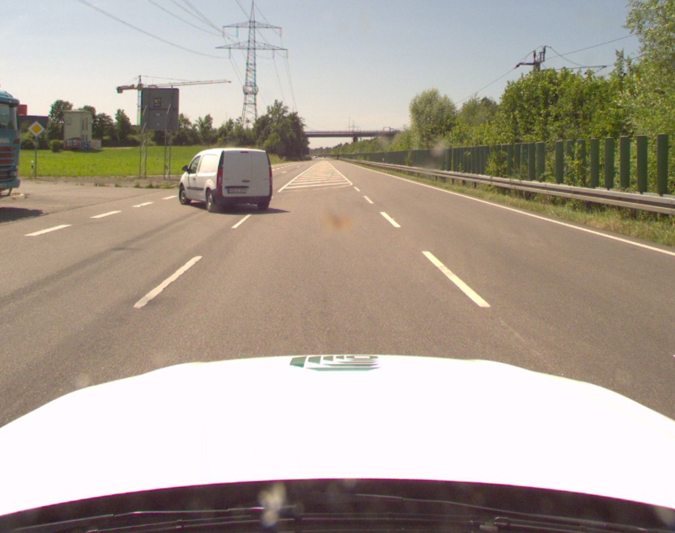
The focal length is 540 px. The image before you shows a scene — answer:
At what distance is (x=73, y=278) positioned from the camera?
22.9 ft

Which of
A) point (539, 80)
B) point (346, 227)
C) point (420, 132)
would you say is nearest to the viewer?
point (346, 227)

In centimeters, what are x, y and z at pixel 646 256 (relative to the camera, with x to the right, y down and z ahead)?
(456, -19, 824)

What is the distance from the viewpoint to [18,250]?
8.98m

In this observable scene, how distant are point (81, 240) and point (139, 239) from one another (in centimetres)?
110

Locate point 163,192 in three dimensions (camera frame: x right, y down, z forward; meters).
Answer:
(-7.36, -3.12, 22.65)

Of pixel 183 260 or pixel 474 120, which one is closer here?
pixel 183 260

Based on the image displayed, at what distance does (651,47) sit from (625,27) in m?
1.41

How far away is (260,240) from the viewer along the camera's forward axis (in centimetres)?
989

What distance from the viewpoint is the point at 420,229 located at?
1112cm

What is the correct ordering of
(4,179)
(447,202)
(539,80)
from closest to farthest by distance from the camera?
1. (4,179)
2. (447,202)
3. (539,80)

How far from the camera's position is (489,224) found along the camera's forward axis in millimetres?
11973

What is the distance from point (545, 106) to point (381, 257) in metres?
17.4

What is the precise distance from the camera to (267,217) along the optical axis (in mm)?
13547

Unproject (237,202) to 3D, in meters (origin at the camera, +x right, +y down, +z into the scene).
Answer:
(-2.68, -1.71, 14.36)

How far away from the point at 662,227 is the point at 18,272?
11.1 meters

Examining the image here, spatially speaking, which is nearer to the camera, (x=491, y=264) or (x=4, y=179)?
(x=491, y=264)

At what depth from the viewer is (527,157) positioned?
698 inches

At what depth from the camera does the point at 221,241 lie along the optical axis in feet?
32.2

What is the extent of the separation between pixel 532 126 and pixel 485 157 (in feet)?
8.76

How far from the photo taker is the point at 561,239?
9.88m

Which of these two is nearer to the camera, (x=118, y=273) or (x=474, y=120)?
(x=118, y=273)

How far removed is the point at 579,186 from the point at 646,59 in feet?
15.8
